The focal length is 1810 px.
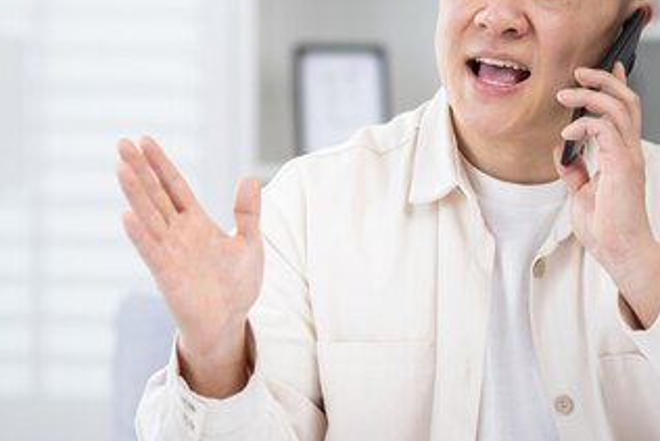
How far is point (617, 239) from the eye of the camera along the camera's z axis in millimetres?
1628

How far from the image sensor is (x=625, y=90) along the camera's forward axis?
1.67 meters

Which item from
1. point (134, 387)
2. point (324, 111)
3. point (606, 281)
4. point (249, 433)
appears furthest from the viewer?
point (324, 111)

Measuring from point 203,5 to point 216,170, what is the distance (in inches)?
15.3

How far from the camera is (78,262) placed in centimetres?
417

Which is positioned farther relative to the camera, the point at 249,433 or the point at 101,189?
the point at 101,189

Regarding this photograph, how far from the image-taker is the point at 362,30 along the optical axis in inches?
160

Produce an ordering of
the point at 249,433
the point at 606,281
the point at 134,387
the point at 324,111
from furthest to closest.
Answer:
the point at 324,111 > the point at 134,387 > the point at 606,281 > the point at 249,433

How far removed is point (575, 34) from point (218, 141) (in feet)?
7.39

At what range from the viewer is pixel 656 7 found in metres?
3.84

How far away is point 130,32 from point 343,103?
584 mm

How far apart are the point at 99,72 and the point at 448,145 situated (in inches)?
91.5

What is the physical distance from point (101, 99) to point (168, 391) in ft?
8.65

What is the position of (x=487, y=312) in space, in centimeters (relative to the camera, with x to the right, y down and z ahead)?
(16, 10, 189)

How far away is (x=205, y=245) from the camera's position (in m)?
1.50

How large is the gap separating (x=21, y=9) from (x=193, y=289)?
9.12 ft

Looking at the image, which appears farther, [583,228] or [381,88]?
[381,88]

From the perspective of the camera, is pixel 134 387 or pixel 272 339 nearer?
pixel 272 339

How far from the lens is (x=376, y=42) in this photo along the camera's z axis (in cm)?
405

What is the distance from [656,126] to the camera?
3.98 meters

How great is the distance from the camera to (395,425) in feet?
6.16

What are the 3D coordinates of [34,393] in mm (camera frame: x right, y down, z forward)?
(-687, 403, 4184)

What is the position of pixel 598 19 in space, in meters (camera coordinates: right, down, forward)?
(0.29, -0.22, 1.96)
